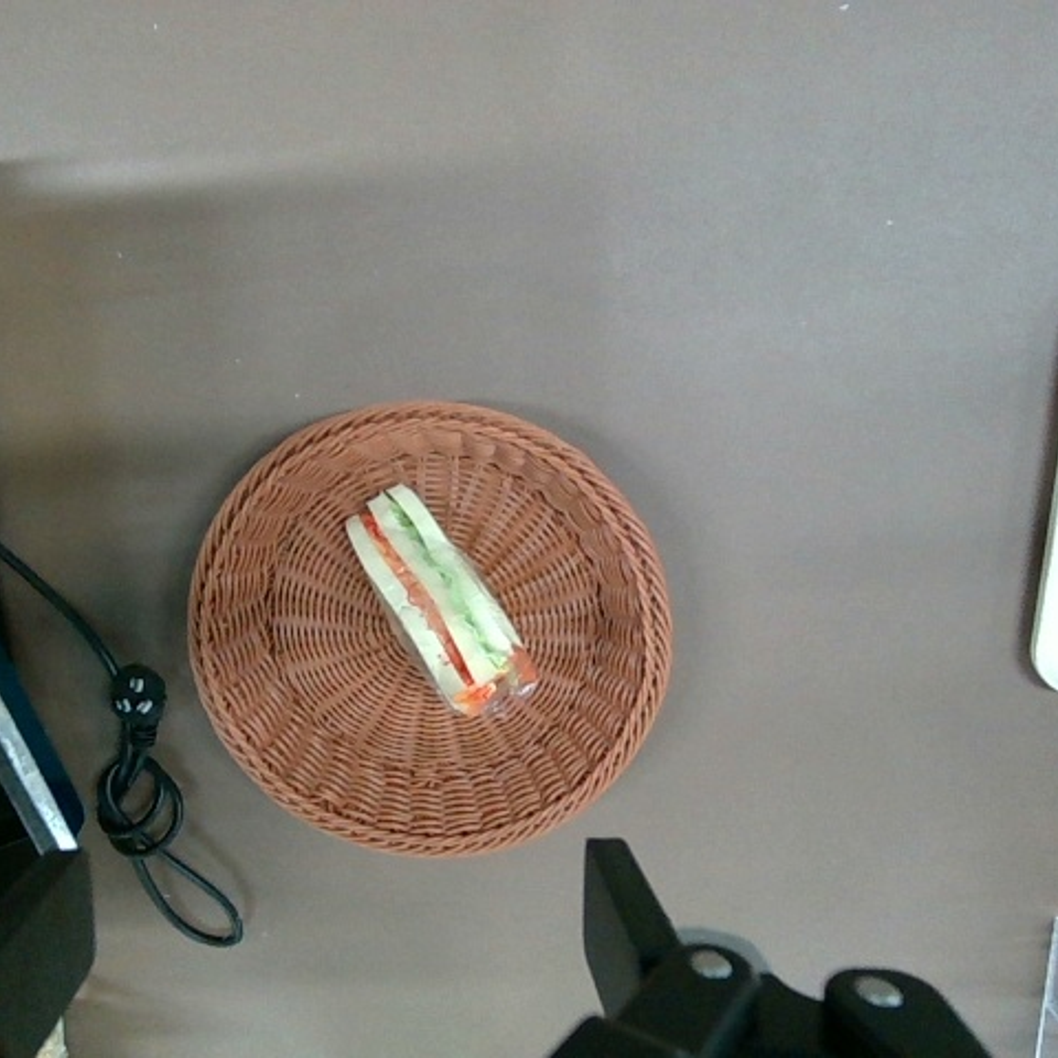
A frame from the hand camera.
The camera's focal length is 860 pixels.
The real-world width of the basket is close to 29.3 cm.
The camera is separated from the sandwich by 47.8 cm.
